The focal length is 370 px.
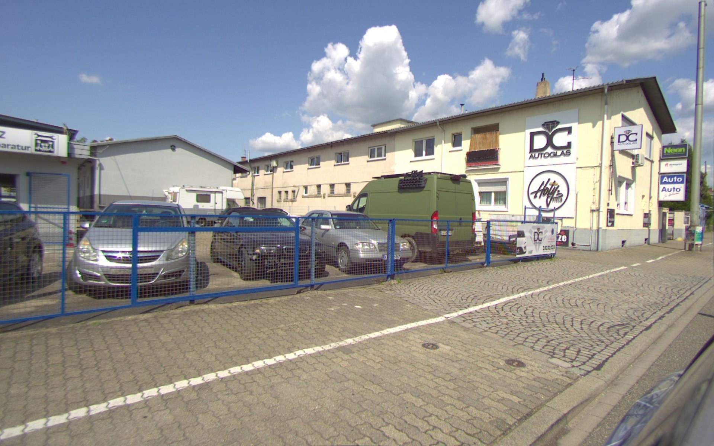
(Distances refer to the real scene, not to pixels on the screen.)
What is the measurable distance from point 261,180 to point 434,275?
3660 centimetres

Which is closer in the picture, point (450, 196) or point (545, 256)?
point (450, 196)

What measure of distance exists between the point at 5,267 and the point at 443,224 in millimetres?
8940

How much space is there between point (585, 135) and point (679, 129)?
466 inches

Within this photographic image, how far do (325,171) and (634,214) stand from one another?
877 inches

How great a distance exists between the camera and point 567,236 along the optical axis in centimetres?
1788

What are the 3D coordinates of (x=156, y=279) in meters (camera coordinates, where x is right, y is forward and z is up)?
(-2.90, 5.47, -0.86)

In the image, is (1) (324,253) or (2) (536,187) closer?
(1) (324,253)

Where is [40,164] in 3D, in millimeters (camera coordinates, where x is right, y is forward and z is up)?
(-9414, 11137, 1575)

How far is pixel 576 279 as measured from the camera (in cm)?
851

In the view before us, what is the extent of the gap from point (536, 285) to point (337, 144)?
25.7m

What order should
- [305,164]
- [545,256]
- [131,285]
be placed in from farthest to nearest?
[305,164] → [545,256] → [131,285]

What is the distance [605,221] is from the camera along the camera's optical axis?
659 inches

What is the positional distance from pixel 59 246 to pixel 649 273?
13038 millimetres

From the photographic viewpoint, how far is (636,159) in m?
19.3

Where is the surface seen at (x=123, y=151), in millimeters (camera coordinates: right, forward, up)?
(-18077, 29168, 5134)

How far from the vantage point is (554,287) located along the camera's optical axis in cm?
760

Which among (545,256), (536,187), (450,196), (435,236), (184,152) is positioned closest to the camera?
(435,236)

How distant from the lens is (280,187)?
39.1m

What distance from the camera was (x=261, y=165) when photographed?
42603mm

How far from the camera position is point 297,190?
36.6 m

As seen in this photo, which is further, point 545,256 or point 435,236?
point 545,256

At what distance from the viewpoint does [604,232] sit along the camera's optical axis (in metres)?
16.7
